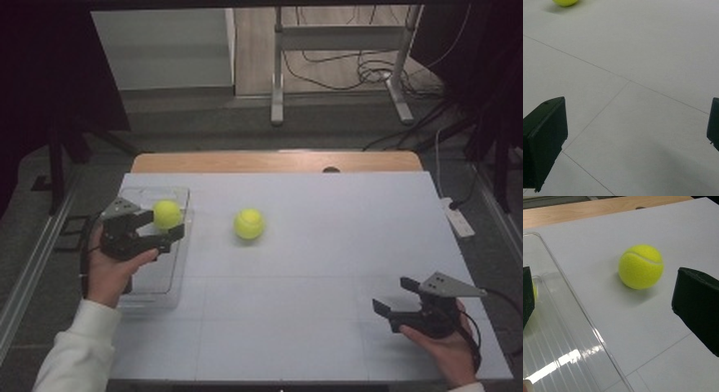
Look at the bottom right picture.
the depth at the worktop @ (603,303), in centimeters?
Its depth is about 25.9 centimeters.
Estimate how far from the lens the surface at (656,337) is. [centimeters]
Its depth is about 25.3 centimeters.
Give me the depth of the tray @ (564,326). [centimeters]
Maybe 22.1 centimeters.
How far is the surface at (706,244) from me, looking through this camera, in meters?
Estimated at 0.444 meters.
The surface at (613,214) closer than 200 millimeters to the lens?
No.
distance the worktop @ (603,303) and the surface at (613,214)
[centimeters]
That's roughly 25.6 centimeters.
